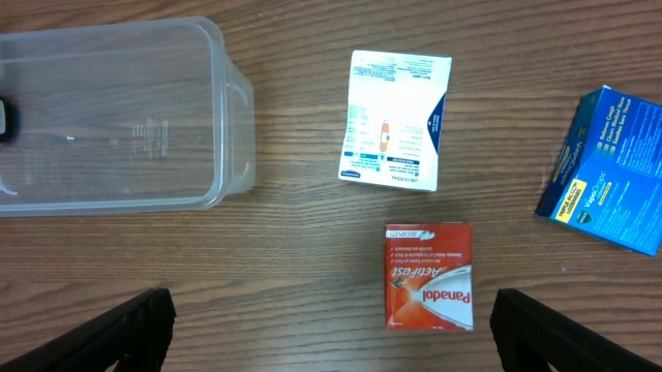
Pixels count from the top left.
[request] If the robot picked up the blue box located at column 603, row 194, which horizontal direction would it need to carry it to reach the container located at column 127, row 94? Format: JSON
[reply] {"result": "left"}
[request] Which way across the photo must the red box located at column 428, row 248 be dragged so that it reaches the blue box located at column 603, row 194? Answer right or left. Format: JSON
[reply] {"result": "right"}
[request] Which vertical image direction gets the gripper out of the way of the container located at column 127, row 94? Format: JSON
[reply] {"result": "down"}
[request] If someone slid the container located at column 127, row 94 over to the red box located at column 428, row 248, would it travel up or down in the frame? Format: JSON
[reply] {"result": "down"}
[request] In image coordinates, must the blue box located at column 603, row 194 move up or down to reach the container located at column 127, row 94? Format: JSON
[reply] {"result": "up"}
